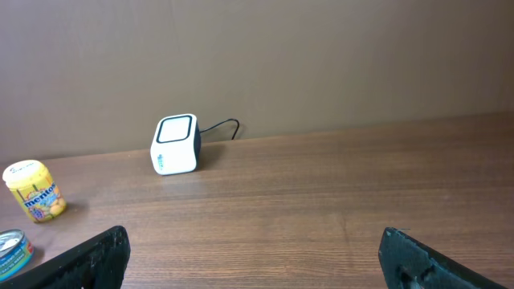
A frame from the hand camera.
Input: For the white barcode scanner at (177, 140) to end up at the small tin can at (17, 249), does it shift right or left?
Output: Left
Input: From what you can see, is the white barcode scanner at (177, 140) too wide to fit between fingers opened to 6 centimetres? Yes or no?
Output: Yes
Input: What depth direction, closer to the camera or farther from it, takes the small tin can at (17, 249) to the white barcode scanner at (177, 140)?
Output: Farther
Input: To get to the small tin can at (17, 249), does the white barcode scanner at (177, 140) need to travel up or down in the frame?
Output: Down
